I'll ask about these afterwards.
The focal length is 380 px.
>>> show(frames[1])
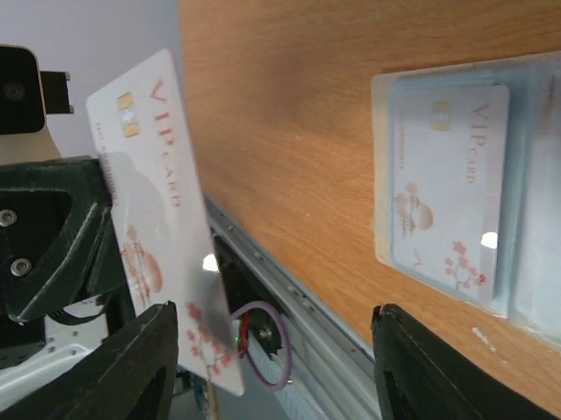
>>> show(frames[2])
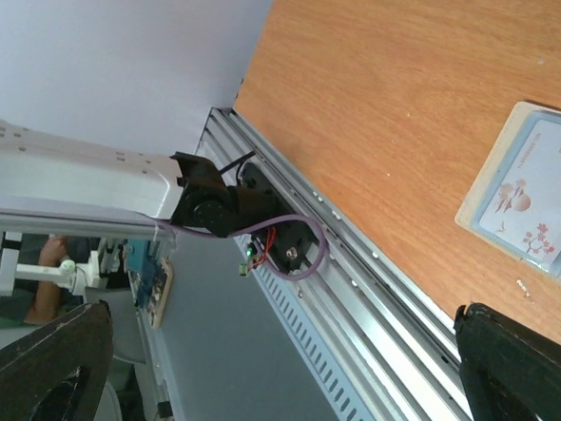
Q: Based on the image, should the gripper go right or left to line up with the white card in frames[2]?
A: right
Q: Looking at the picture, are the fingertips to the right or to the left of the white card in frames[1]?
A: right
